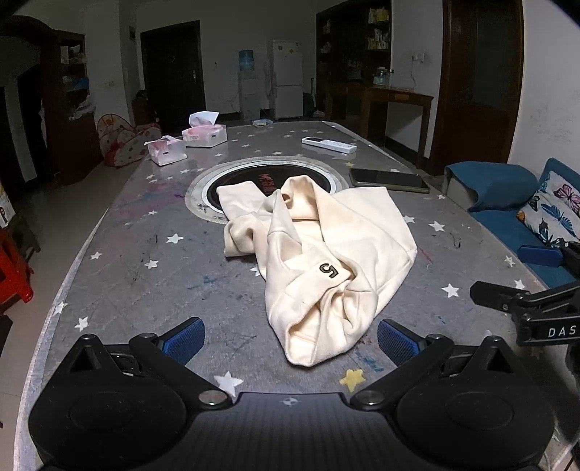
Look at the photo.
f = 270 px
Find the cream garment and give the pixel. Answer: <326, 254>
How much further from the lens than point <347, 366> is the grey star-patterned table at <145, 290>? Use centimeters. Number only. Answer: 7.3
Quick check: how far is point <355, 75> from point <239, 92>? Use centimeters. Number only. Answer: 200.0
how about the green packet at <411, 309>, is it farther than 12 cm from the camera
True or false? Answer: Not in view
